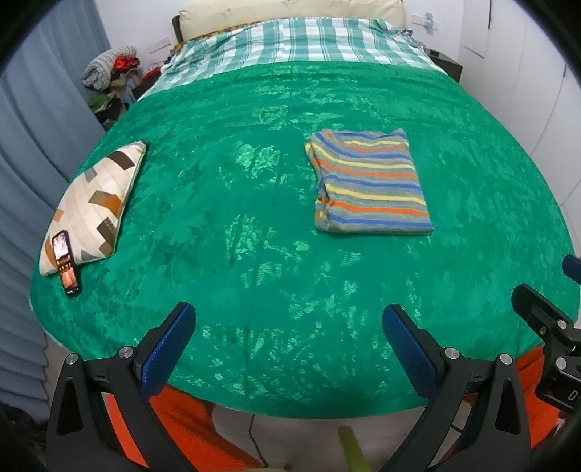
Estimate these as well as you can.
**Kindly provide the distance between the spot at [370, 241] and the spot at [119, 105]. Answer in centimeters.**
Estimated: 220.4 cm.

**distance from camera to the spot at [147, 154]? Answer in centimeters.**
About 53.8 cm.

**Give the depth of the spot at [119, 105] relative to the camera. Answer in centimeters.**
Depth: 126.6 cm.

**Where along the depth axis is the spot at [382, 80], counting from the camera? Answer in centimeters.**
It's roughly 61.1 cm from the lens.

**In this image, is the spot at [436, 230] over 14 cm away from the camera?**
Yes

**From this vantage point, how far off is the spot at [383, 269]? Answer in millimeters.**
Looks like 302 mm.

